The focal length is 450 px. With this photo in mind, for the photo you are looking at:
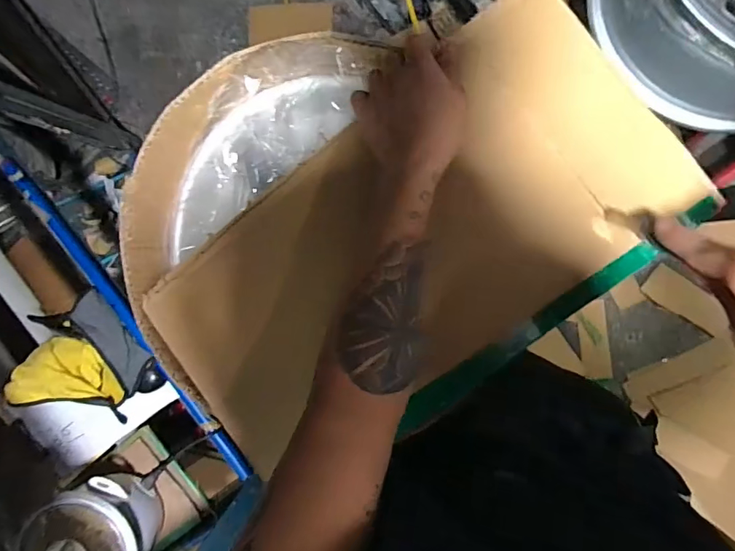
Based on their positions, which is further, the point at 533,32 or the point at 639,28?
the point at 639,28

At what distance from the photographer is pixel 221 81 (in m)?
0.476

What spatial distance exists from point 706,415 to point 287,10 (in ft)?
5.863

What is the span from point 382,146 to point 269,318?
0.206 metres

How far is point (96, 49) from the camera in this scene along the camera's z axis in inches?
63.45

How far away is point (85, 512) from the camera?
2.341 feet

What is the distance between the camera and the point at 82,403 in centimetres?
90.1

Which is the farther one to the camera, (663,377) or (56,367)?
(663,377)

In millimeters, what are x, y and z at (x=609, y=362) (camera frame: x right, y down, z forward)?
(796, 287, 1486)

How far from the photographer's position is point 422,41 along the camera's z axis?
0.430m

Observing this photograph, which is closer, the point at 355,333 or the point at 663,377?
the point at 355,333

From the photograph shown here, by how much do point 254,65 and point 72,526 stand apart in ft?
2.557

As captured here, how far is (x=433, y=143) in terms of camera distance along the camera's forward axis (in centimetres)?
37.9

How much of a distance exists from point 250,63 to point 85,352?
674mm

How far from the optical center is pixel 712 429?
134.0cm

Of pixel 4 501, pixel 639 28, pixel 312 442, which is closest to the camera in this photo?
pixel 312 442

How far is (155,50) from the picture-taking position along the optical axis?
162.3 centimetres

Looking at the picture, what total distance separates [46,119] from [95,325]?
0.663 m

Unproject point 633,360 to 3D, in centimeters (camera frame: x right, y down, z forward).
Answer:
(87.3, 28.1, 148.3)

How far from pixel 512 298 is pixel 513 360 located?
6.0 centimetres

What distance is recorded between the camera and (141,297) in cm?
49.9

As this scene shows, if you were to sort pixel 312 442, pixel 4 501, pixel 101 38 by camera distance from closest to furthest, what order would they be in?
pixel 312 442
pixel 4 501
pixel 101 38

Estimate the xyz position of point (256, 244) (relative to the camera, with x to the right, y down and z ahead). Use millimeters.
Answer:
(-117, -32, 471)
